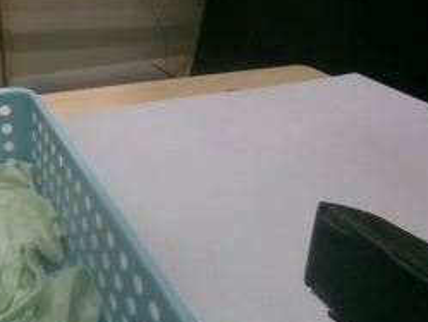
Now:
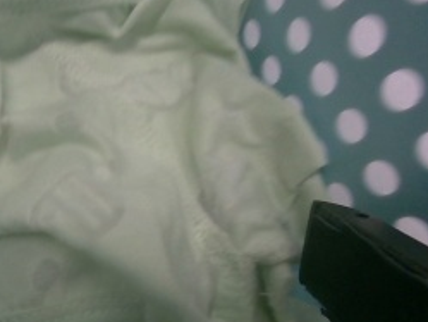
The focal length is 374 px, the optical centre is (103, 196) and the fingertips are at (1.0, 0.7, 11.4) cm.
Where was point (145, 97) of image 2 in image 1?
out of view
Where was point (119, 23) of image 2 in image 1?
out of view
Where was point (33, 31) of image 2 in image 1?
out of view
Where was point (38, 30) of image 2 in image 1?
out of view
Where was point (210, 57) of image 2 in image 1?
[20, 187]
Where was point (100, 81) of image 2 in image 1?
out of view
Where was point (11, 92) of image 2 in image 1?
out of view
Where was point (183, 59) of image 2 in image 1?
[11, 191]
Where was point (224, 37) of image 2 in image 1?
[26, 180]
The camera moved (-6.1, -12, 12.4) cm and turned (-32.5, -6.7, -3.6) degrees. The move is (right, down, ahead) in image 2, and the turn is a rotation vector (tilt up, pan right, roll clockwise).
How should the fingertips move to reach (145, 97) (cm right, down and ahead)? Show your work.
Same point in image 1: out of view, so can't triangulate
Estimated depth: about 11.9 cm
Right of the camera = (x - centre x) * depth / focal length = (145 - 103) * 11.9 / 374 = 1.3 cm
Down from the camera = (y - centre y) * depth / focal length = (97 - 196) * 11.9 / 374 = -3.2 cm
Offset = (right, down, depth) - fingertips = (1.3, -3.2, 11.9) - (1.0, 0.7, 11.4) = (0.3, -3.9, 0.5) cm
Between the fingers? no
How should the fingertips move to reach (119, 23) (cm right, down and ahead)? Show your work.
Same point in image 1: out of view, so can't triangulate
Estimated depth: about 12.1 cm
Right of the camera = (x - centre x) * depth / focal length = (119 - 103) * 12.1 / 374 = 0.5 cm
Down from the camera = (y - centre y) * depth / focal length = (23 - 196) * 12.1 / 374 = -5.6 cm
Offset = (right, down, depth) - fingertips = (0.5, -5.6, 12.1) - (1.0, 0.7, 11.4) = (-0.5, -6.3, 0.7) cm
Between the fingers? no
